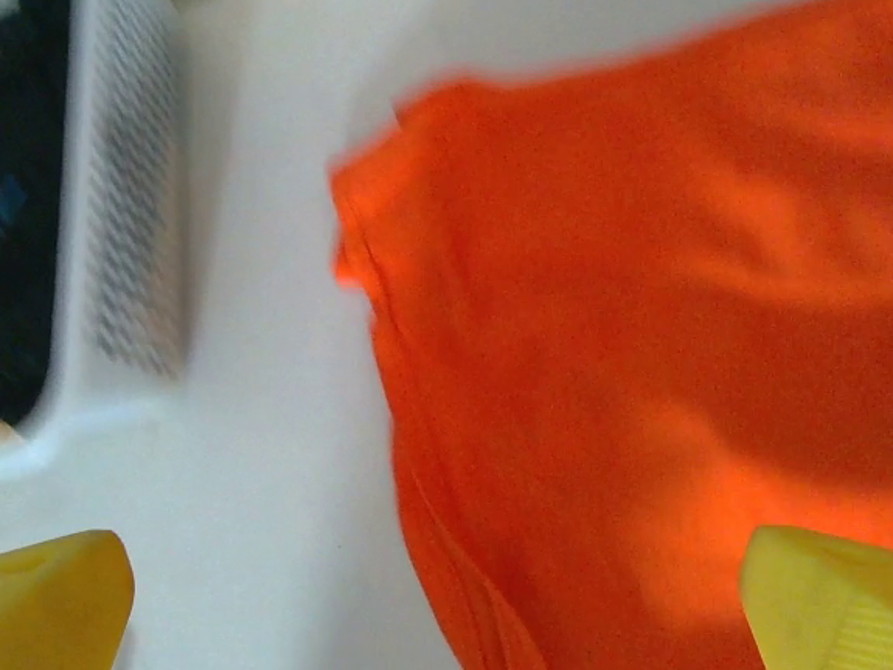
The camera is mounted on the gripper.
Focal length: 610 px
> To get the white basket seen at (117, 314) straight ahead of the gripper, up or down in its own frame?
down
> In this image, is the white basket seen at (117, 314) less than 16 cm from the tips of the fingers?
No
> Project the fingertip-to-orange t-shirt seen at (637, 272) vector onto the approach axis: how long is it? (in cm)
19.0
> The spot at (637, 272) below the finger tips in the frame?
No
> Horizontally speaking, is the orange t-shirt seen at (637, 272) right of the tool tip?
Yes
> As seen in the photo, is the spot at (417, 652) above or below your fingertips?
Below
